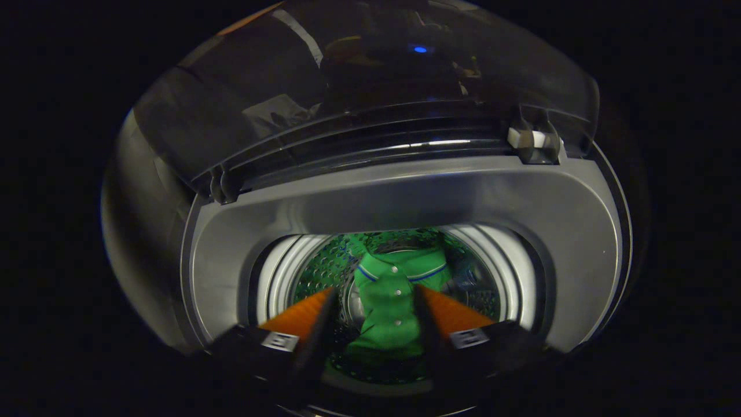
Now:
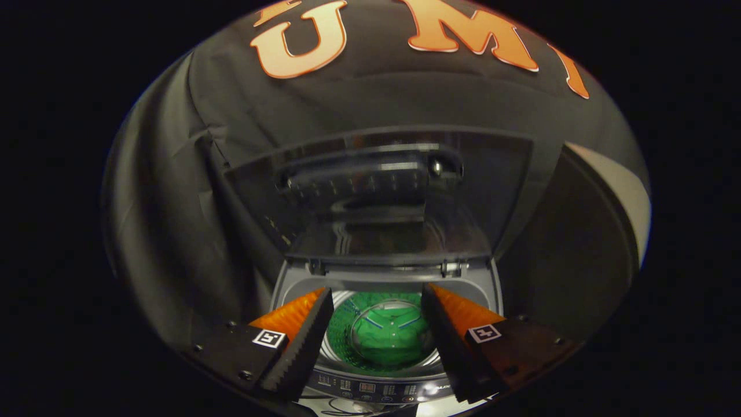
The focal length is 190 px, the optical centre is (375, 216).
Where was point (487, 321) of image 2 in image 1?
on the gripper
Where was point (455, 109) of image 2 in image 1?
out of view
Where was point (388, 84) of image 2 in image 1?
out of view
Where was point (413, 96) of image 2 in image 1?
out of view
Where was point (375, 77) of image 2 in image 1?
out of view
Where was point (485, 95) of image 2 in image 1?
out of view
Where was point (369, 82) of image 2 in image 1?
out of view
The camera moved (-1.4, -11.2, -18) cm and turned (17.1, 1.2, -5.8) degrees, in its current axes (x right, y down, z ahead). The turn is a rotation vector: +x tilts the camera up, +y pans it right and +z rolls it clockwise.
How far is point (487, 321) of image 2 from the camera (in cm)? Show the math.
Same point in image 1: it moves with the camera, so can't triangulate
Estimated depth ≈ 7.9 cm
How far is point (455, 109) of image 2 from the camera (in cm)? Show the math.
Same point in image 1: out of view, so can't triangulate
Estimated depth ≈ 35.0 cm
